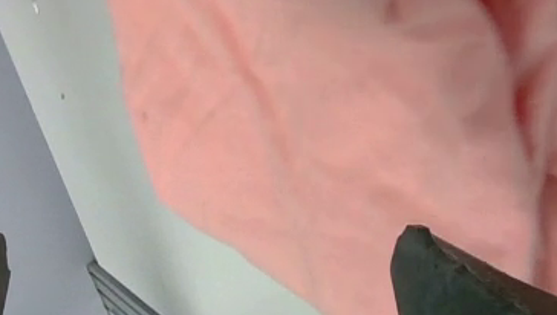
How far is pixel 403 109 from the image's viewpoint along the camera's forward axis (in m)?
0.22

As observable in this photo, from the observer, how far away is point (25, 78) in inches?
26.52

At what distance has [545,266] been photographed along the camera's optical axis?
22.2cm

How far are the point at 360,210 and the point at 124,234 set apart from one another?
427mm

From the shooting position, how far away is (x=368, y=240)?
0.27 m

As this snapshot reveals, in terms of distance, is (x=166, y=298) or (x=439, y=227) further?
(x=166, y=298)

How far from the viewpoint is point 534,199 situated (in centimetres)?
20.8

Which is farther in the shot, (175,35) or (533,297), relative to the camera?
(175,35)

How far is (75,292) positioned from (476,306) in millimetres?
818

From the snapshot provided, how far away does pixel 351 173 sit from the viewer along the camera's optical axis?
255mm

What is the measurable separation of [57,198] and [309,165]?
611 millimetres

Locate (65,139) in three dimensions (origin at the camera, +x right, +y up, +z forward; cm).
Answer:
(-22.1, 2.0, 65.8)

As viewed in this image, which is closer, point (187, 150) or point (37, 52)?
point (187, 150)

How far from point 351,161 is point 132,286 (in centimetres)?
50.5

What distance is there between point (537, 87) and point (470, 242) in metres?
0.06

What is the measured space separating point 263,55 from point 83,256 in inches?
25.93

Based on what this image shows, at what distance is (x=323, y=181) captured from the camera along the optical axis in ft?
0.88

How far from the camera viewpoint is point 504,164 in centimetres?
21.0

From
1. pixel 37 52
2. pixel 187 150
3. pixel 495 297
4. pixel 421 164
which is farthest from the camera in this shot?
pixel 37 52

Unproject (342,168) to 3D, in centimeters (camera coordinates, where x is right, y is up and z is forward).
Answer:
(2.3, -0.4, 25.7)

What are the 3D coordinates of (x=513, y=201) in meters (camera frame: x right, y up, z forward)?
(0.072, -0.013, 0.215)

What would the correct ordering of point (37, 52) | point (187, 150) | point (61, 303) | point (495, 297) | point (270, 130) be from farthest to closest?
point (61, 303) → point (37, 52) → point (187, 150) → point (270, 130) → point (495, 297)

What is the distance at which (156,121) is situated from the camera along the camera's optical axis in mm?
344
